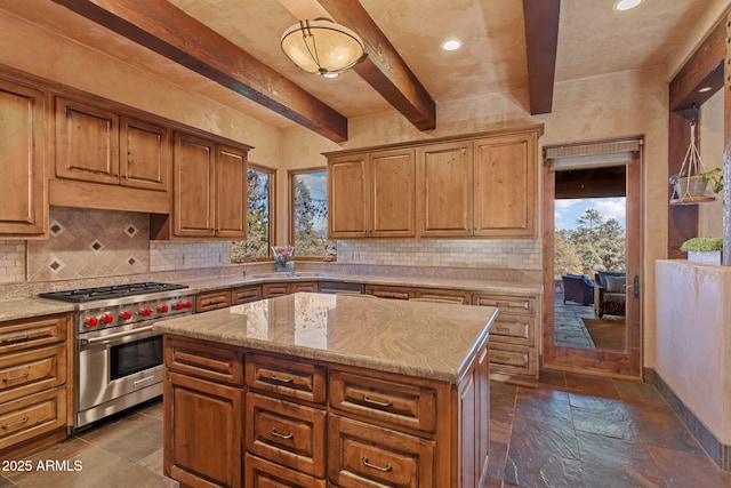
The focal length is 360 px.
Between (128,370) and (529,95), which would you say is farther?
(529,95)

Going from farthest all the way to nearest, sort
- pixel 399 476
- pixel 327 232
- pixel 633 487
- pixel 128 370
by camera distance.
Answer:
1. pixel 327 232
2. pixel 128 370
3. pixel 633 487
4. pixel 399 476

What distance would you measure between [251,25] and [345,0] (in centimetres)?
88

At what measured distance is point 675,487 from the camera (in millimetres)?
1985

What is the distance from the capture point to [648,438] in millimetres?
2475

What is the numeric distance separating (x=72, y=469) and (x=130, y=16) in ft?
9.02

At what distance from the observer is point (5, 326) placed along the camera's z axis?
7.20 feet

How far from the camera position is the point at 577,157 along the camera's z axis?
3.73 meters

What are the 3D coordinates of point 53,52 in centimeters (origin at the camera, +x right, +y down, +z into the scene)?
(-250, -154, 288)

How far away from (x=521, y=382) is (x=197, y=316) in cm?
295

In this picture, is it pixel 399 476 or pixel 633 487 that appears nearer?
pixel 399 476

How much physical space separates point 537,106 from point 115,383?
4433 millimetres

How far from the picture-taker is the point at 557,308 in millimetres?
3859

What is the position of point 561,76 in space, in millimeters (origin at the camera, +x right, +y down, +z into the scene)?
(1944, -1666, 3559)

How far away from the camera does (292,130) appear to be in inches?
209

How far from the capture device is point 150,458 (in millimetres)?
2273

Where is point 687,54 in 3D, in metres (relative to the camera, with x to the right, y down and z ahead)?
(2.59, -1.52, 2.88)

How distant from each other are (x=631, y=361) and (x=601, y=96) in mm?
2653

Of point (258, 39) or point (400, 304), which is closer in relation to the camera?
point (400, 304)

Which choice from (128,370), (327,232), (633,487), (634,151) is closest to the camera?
(633,487)

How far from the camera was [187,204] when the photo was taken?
3.64m

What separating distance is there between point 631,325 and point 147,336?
14.7ft

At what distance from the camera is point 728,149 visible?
2.25 meters
